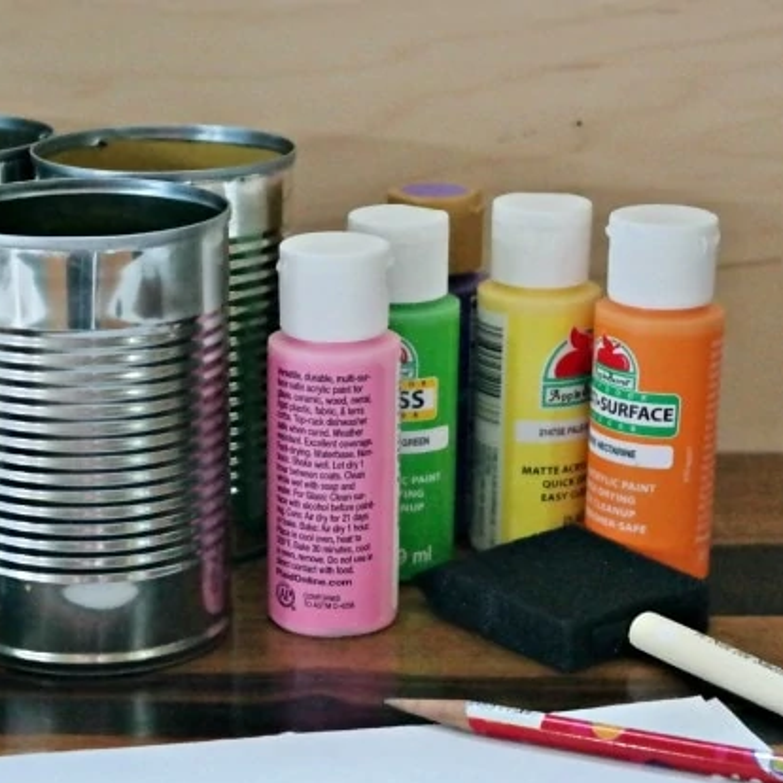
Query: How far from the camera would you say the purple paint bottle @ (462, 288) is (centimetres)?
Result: 83.3 centimetres
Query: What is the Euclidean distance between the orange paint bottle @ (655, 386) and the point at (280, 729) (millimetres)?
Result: 135 millimetres
